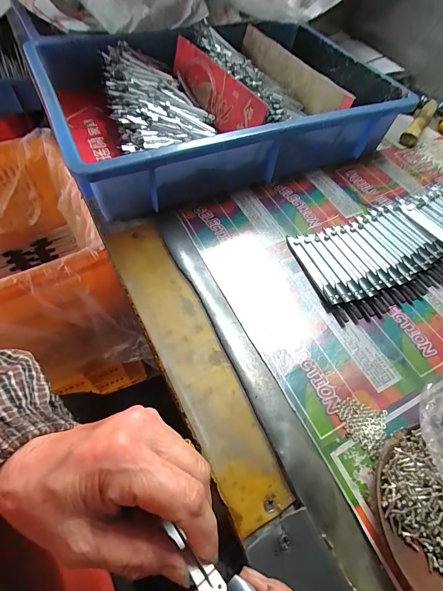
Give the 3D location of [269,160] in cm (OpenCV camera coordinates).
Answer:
(5.5, -15.7, 35.2)

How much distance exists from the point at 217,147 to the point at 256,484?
296 mm

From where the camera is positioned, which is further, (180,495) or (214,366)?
(214,366)

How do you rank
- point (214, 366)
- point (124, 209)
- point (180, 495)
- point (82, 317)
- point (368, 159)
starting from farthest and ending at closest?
1. point (82, 317)
2. point (368, 159)
3. point (124, 209)
4. point (214, 366)
5. point (180, 495)

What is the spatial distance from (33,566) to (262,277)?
0.279m

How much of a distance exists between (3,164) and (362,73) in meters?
0.662

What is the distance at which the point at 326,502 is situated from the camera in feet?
0.682

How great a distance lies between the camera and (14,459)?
0.158 meters

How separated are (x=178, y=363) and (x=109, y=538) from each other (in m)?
0.127

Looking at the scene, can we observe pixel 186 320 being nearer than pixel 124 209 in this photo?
Yes

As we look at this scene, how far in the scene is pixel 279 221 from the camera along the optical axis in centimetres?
35.8

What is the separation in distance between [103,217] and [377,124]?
1.162ft

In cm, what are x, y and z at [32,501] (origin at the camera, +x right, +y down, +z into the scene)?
(-8.9, 9.6, 14.2)

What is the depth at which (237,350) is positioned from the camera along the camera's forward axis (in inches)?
10.31

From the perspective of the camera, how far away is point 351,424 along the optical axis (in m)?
0.239

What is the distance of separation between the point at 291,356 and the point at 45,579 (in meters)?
0.234

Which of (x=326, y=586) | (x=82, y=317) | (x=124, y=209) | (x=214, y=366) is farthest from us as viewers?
(x=82, y=317)

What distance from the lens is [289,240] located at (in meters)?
0.335

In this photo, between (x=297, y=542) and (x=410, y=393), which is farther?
(x=410, y=393)

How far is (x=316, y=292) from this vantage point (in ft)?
1.010

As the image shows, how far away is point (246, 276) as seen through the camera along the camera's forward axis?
1.000 ft

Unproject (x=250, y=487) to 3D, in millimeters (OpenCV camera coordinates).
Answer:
(21, 135, 213)

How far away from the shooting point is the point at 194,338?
26.9cm
